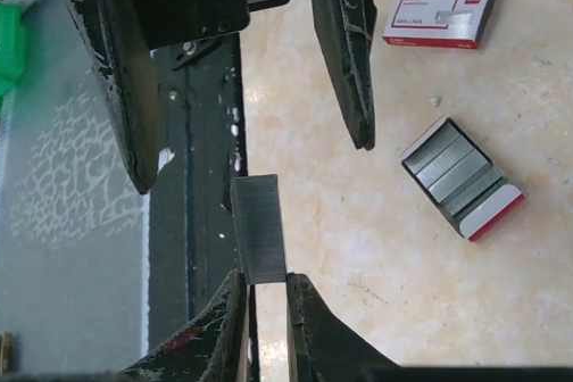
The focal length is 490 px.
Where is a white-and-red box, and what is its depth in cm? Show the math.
Pixel: (440, 10)
Edges: (390, 15), (488, 15)
Size in the image = 488 - 390 = 98 px
Actual size ~ 6.7 cm
Distance from the camera = focal length * actual size / size in the image = 490 * 6.7 / 98 = 33.5 cm
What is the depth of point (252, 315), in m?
0.375
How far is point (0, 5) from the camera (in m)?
0.793
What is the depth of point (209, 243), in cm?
42.1
